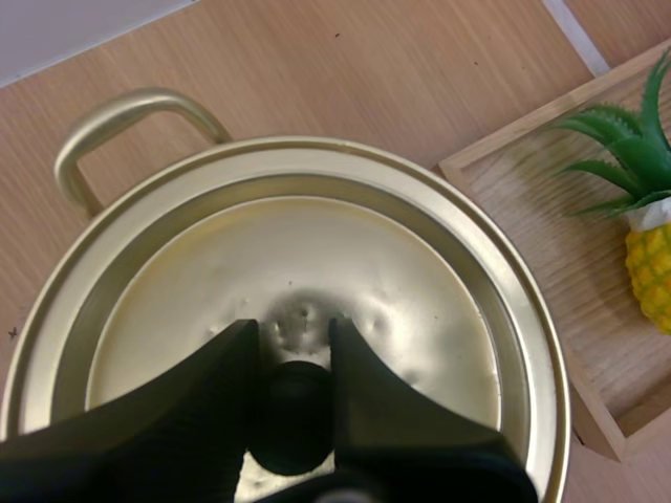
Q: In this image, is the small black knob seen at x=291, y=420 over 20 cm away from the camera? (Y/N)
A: N.
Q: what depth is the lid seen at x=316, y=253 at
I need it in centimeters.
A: 13.8
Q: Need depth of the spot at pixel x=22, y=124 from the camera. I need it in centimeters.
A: 20.6
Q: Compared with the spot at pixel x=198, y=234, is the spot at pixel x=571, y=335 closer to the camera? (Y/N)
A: N.
